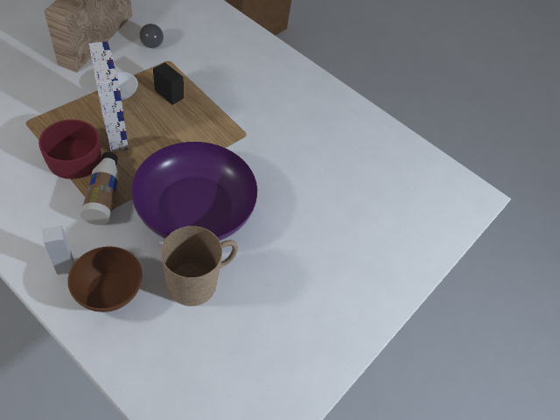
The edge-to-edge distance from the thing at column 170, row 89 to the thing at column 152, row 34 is 11.3 cm.
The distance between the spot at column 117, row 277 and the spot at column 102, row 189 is 17.1 cm.
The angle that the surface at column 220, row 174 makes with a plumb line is 58 degrees.
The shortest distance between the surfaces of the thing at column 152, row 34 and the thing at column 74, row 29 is 7.0 cm.
